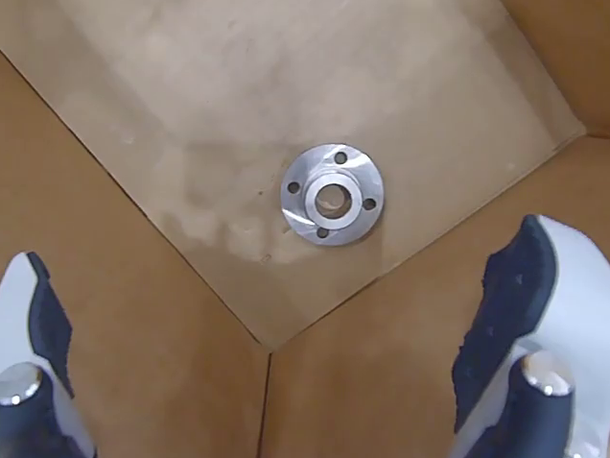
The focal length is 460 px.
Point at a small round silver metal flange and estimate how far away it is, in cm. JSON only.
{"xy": [331, 194], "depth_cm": 25.0}
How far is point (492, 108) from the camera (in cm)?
23.8
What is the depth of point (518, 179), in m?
0.247
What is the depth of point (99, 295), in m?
0.187
